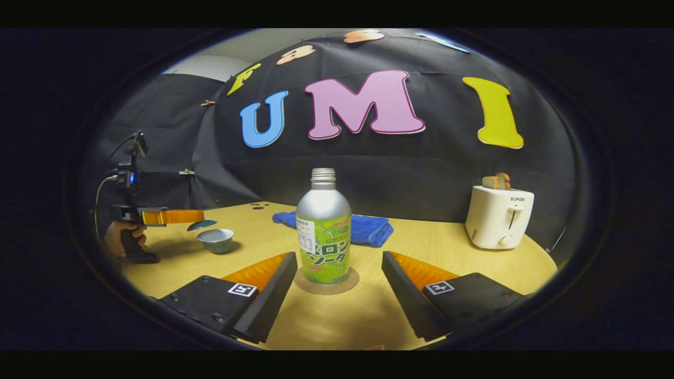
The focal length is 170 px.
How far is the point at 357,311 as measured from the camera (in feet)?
0.523

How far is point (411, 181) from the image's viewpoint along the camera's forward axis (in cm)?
47.9

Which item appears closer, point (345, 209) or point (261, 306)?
point (261, 306)

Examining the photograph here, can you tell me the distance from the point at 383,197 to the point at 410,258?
41.9 centimetres

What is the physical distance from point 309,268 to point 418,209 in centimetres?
42.9

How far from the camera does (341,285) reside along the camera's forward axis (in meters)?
0.214

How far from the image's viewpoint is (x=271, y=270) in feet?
0.352

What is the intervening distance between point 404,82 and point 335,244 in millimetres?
509

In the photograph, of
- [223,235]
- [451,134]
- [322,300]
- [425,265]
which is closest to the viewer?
[425,265]

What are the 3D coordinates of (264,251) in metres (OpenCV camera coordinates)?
(-0.159, 0.141, 0.317)

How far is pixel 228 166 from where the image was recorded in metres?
0.760

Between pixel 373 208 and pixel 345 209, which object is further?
pixel 373 208

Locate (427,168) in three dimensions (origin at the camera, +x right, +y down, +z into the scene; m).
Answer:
(0.263, -0.086, 0.443)

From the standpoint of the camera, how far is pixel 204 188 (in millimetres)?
745

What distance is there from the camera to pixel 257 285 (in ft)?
0.273

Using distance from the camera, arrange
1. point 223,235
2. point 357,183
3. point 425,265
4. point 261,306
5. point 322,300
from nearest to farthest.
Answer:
point 261,306 → point 425,265 → point 322,300 → point 223,235 → point 357,183

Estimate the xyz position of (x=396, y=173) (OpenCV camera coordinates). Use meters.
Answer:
(0.178, -0.069, 0.488)

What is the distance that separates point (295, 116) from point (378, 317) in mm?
653

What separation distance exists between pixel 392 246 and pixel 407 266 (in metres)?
0.257

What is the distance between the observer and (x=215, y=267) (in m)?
0.223

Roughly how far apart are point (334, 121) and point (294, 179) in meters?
0.291

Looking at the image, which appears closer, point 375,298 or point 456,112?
point 375,298

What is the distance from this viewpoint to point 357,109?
45.0cm
